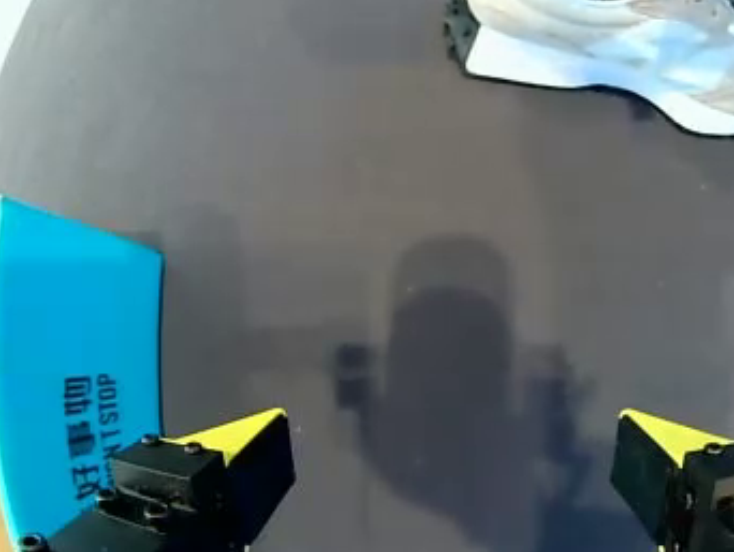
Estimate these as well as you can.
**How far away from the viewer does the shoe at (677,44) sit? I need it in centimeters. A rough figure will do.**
18

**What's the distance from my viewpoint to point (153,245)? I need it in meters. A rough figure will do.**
0.29

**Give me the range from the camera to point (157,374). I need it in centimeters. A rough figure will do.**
28

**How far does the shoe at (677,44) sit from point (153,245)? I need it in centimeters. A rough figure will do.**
35

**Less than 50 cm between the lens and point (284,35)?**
Yes.

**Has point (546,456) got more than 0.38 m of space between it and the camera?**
No.

